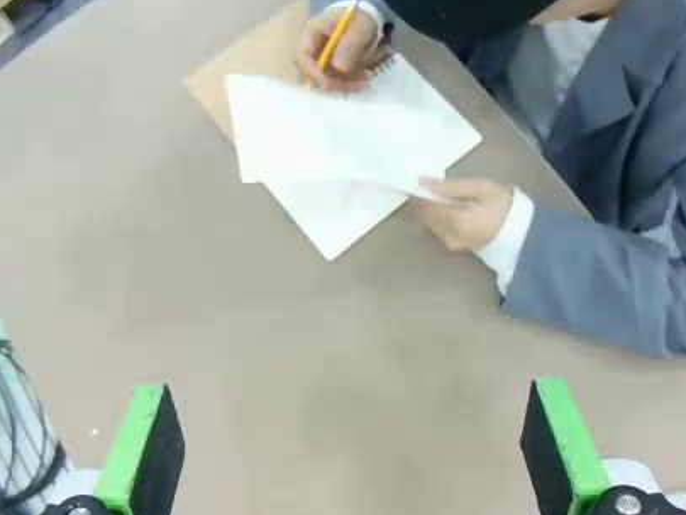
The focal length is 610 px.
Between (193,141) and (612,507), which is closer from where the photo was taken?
(612,507)

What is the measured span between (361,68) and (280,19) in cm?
15.1

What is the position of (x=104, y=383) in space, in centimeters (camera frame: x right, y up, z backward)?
(-25.0, -13.0, -60.2)

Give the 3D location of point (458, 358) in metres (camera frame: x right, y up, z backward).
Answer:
(0.109, -0.097, -0.576)

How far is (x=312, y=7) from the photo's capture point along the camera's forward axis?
2.221 feet

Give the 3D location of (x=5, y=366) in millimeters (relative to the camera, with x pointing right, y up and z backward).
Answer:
(-471, -150, -761)

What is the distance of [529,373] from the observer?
565 mm

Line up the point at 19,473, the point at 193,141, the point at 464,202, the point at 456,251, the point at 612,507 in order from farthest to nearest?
the point at 19,473
the point at 193,141
the point at 456,251
the point at 464,202
the point at 612,507

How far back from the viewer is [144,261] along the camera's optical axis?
63.0 cm

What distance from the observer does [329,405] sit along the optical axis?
0.58 m

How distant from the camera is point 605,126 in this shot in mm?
558

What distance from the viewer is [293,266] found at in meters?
0.61

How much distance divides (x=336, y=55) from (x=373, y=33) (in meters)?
0.05

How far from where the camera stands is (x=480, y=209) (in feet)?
1.73

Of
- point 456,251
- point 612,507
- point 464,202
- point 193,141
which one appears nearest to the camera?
point 612,507

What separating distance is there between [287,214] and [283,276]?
65mm

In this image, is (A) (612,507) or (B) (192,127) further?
(B) (192,127)

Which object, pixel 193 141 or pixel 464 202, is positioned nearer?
pixel 464 202

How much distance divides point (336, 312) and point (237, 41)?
13.42 inches

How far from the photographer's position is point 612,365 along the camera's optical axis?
559 millimetres

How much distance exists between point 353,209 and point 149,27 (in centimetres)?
35.7

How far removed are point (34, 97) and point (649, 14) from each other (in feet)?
2.31

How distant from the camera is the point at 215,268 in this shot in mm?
621
